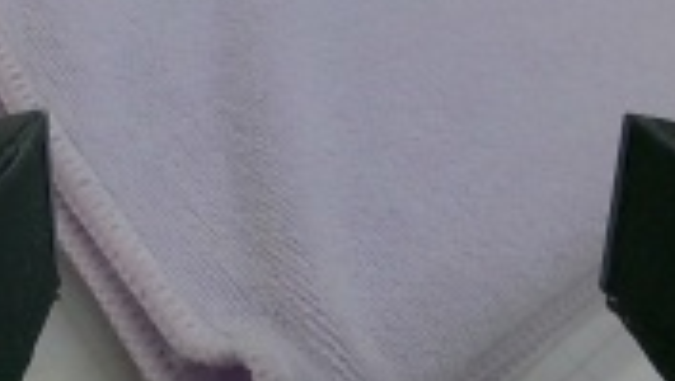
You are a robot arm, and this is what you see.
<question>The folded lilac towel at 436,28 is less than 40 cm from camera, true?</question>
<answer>Yep</answer>
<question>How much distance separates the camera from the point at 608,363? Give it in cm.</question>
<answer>17.3</answer>
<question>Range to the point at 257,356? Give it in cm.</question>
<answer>11.8</answer>
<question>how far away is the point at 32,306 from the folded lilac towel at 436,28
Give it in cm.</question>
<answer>15.2</answer>
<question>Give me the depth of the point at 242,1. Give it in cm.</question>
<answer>19.8</answer>
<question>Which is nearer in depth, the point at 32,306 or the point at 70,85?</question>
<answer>point at 32,306</answer>
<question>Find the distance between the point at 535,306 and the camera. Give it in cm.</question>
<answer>16.5</answer>
